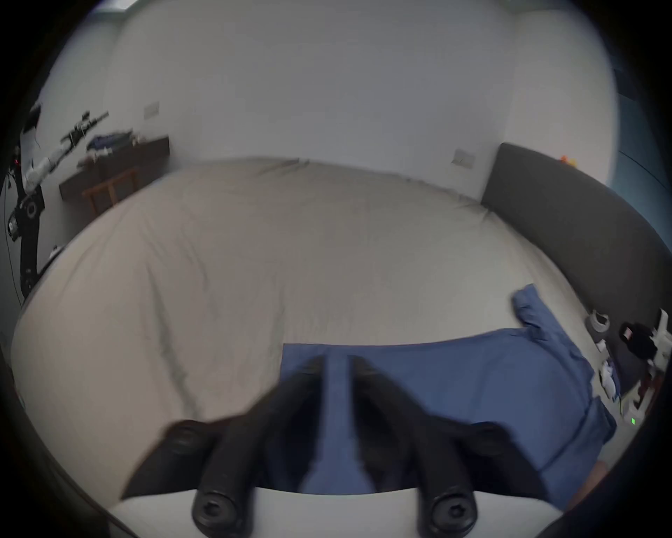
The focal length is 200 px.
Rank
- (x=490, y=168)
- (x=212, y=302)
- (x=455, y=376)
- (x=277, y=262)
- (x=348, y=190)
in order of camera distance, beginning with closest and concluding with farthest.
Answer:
(x=455, y=376), (x=212, y=302), (x=277, y=262), (x=348, y=190), (x=490, y=168)

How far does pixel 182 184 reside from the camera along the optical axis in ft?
2.004

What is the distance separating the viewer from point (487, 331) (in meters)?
0.264

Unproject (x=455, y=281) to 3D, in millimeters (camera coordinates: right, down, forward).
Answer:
(242, 24, 358)

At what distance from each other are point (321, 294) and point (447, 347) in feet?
0.650

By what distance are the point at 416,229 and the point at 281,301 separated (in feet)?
1.378

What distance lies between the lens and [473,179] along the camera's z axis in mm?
1056

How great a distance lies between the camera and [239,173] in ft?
2.442

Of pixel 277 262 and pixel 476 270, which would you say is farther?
pixel 476 270

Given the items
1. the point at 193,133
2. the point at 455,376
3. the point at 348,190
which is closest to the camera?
the point at 455,376

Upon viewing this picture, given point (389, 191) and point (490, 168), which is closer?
point (389, 191)

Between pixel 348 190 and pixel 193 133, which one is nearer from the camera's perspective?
pixel 348 190

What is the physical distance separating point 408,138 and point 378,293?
1080 mm

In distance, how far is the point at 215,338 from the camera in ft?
0.666

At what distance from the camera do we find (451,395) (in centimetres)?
17.6

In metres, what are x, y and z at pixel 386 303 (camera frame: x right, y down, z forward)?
(0.075, 0.050, 0.291)

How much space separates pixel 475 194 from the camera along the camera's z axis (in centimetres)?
112.4

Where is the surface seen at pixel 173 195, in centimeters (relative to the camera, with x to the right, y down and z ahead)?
(-58.2, -26.7, 52.5)

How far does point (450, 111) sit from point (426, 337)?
129.0cm

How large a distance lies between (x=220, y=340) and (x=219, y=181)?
2.293ft

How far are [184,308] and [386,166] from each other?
3.907 ft

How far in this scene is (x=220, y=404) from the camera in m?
0.147

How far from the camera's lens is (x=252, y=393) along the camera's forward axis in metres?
0.165
